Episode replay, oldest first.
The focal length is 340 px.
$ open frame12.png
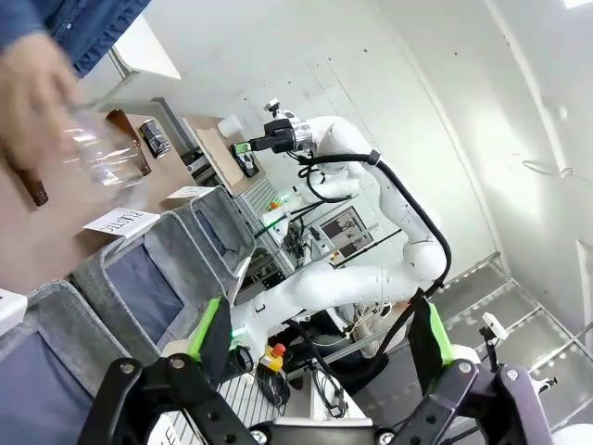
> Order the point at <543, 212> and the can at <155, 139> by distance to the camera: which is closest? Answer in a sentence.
Out of the point at <543, 212> and the can at <155, 139>, closest to the camera is the can at <155, 139>.
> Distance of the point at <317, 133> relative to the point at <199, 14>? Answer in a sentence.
The distance of the point at <199, 14> from the point at <317, 133> is about 9.3ft.
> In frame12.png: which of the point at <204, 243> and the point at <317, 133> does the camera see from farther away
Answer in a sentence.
Of the two, the point at <204, 243> and the point at <317, 133>, the farther is the point at <317, 133>.
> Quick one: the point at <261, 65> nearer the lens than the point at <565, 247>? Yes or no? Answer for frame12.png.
no
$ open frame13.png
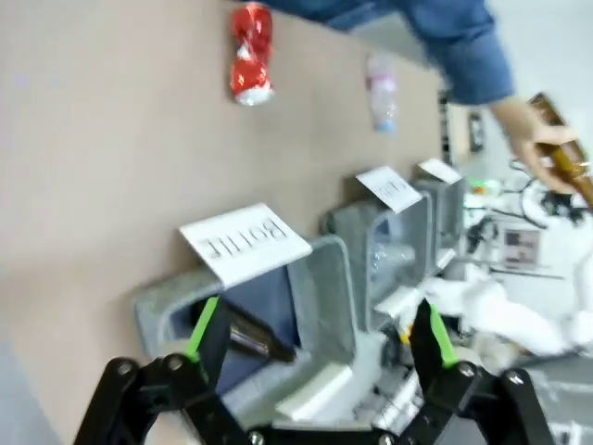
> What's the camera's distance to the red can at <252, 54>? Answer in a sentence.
The red can at <252, 54> lies at roughly 1.2ft from the camera.
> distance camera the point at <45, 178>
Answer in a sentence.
The point at <45, 178> appears at a camera distance of 0.8ft.
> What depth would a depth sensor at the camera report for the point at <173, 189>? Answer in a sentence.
From where the picture was taken, the point at <173, 189> is about 1.2ft away.
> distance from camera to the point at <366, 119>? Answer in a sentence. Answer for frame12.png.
The estimated depth of the point at <366, 119> from the camera is 11.1ft.
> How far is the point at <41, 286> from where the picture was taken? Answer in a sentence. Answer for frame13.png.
The range from the camera to the point at <41, 286> is 0.8ft.
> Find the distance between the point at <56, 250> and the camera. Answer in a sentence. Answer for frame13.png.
Along the camera's viewing axis, the point at <56, 250> is 0.9ft out.
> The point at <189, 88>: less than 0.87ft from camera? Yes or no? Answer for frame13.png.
no
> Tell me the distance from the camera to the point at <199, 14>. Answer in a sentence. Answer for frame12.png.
The estimated depth of the point at <199, 14> from the camera is 9.1ft.
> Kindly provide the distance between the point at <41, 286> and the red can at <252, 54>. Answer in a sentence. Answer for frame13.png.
Measured in 3D, the distance from the point at <41, 286> to the red can at <252, 54> is 1.2ft.
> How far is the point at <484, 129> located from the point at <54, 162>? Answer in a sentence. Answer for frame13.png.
The estimated distance from the point at <54, 162> to the point at <484, 129> is 9.5ft.
